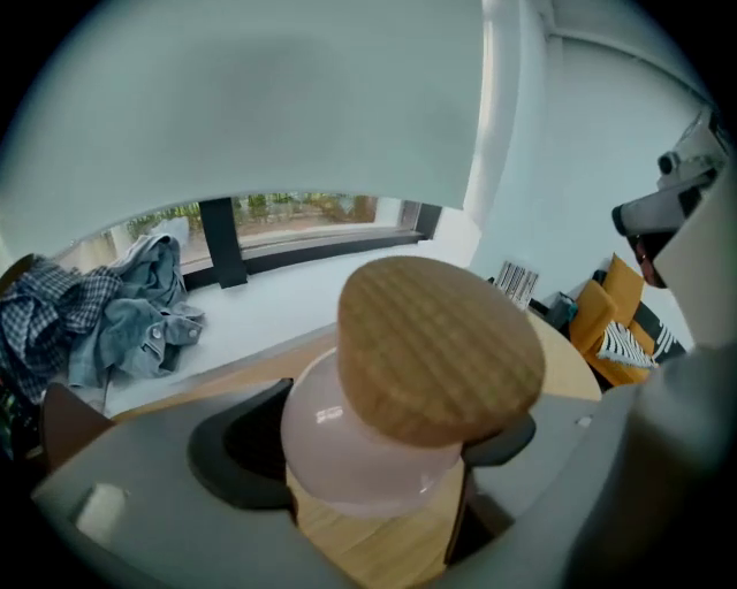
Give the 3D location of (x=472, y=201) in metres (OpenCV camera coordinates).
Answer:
(0.488, -0.427, 0.691)

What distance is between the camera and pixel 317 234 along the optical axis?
26.36 inches

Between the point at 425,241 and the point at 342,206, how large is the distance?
492 mm

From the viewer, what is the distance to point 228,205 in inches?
12.11

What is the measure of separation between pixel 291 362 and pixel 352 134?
1.664 ft

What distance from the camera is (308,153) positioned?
317mm

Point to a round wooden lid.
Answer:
(438, 346)

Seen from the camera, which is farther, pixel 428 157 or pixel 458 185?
pixel 458 185

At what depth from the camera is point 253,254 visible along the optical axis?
0.470 metres

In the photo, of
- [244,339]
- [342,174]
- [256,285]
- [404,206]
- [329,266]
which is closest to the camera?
[244,339]

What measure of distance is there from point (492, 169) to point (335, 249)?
76.7cm

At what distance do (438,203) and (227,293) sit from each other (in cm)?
76.9

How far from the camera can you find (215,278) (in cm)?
39.6

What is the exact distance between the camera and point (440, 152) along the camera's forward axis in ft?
1.598

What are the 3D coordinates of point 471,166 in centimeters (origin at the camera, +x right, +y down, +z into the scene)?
(44.9, -55.4, 59.4)

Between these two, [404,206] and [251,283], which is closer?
[251,283]

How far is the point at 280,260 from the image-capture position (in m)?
0.517

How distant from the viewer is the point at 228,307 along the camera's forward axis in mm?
350
